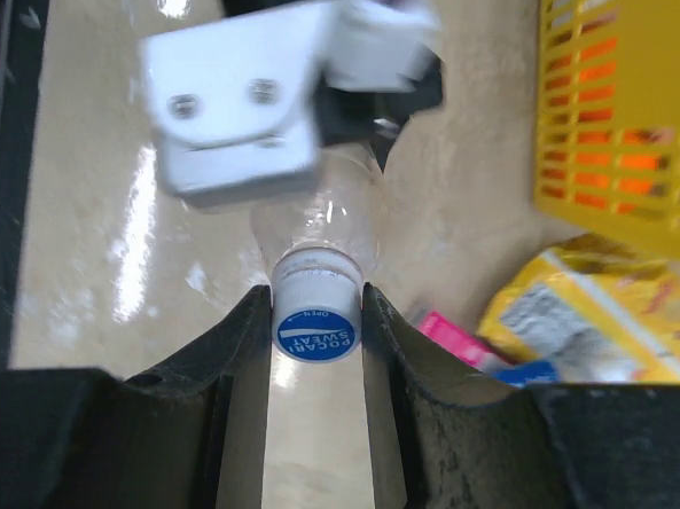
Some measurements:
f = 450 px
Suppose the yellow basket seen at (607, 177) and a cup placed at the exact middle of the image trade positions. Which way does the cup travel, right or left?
right

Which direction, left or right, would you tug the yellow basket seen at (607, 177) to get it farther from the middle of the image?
right

